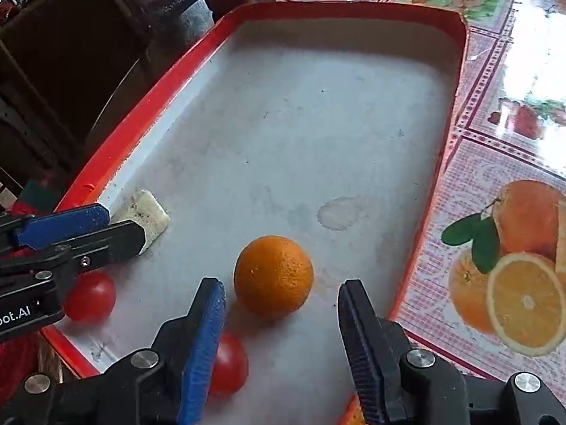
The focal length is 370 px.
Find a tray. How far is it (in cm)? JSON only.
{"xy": [304, 120], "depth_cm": 23.4}
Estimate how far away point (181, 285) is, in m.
0.185
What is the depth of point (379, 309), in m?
0.150
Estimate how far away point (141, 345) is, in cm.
16.9
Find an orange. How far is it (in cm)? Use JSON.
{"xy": [273, 269], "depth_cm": 14.5}
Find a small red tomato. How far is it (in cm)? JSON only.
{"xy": [89, 301], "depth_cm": 16.9}
